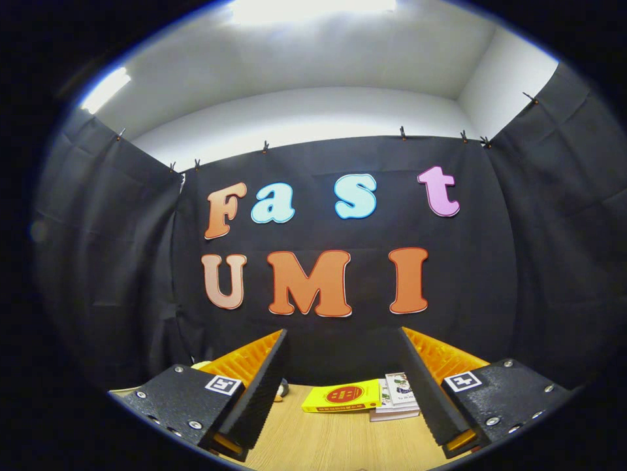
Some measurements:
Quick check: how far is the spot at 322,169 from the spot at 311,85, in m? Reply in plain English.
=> Close to 1.555 m.
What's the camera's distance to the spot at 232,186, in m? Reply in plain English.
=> Maybe 1.195 m.
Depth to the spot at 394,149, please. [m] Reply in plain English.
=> 1.003 m.
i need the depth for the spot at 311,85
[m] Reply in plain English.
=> Maybe 1.712 m.
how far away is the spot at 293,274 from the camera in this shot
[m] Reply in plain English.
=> Maybe 0.909 m.
